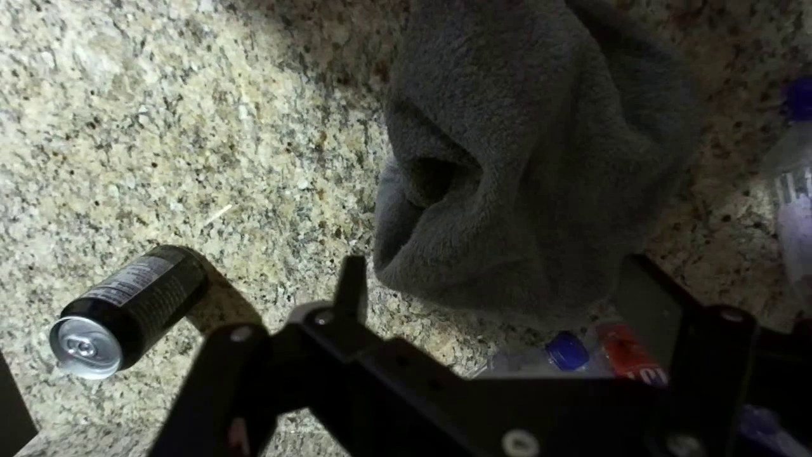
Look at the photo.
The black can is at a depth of 344 mm.
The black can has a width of 63 mm.
